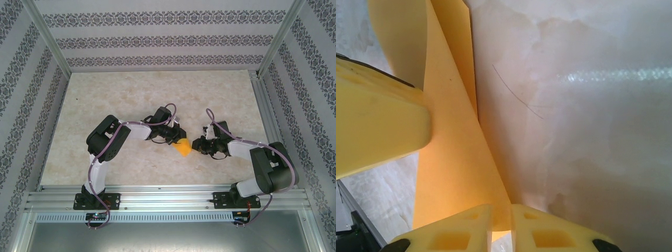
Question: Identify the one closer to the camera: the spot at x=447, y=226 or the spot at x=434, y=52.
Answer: The spot at x=447, y=226

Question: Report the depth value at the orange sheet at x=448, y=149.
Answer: 11.2 centimeters

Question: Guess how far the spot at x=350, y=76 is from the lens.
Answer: 9.1 centimeters

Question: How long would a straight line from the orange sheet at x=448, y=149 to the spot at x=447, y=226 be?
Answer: 4.7 centimeters

